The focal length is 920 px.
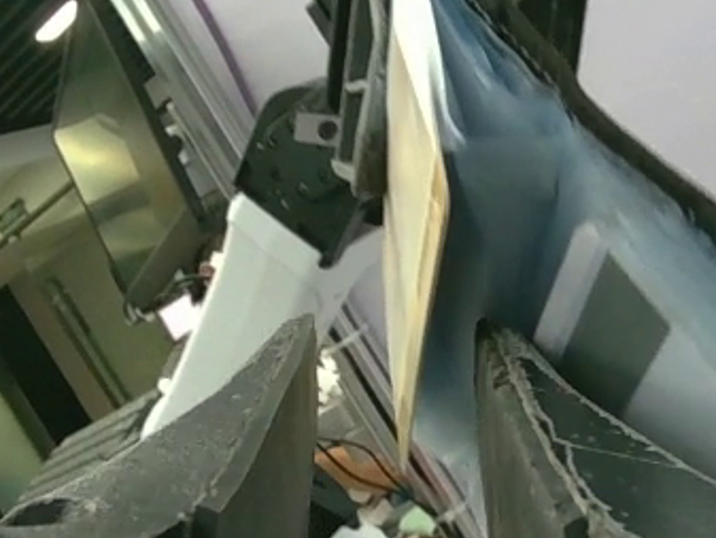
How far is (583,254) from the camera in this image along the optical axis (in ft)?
0.419

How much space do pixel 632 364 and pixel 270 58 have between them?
2.235 ft

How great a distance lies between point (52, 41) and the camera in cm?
426.6

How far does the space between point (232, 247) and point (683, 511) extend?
34.9 centimetres

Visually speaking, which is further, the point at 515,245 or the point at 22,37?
the point at 22,37

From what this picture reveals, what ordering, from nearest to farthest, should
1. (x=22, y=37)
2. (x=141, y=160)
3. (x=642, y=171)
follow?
(x=642, y=171), (x=141, y=160), (x=22, y=37)

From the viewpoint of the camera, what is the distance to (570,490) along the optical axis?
0.261 ft

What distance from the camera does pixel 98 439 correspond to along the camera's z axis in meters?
0.788

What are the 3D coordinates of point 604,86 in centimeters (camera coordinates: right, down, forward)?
(18.0, -13.3, 65.5)

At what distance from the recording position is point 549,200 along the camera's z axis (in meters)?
0.133

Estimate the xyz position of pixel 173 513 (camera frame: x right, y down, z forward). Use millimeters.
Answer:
(-14, 19, 74)

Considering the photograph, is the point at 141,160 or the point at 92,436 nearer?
the point at 141,160

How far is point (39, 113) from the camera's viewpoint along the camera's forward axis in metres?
4.825

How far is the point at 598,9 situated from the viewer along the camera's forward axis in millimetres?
640

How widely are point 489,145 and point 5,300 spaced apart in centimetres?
543.7

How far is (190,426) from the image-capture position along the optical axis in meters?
0.100

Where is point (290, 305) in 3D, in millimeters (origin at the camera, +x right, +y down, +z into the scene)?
(-29, 16, 410)

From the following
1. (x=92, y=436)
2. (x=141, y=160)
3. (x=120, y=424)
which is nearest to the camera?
(x=141, y=160)

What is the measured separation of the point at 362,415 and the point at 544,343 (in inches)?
26.47

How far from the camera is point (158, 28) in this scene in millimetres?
783

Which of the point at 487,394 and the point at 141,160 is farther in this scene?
the point at 141,160

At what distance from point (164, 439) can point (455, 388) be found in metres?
0.081

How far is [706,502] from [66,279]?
5356 millimetres
